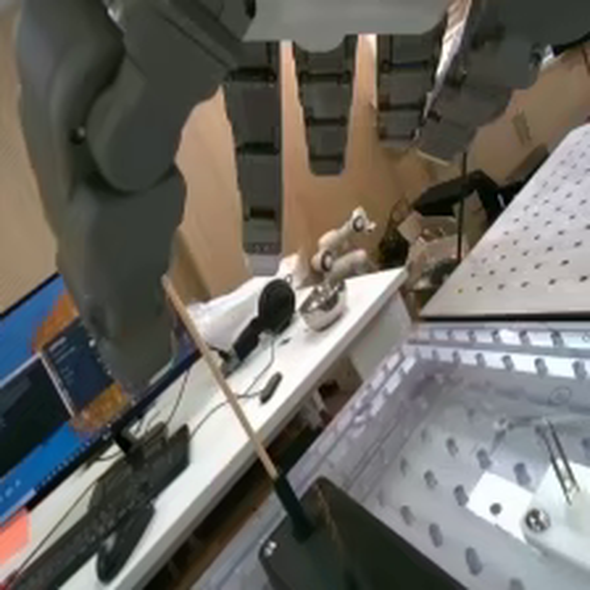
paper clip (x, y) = Not in frame.
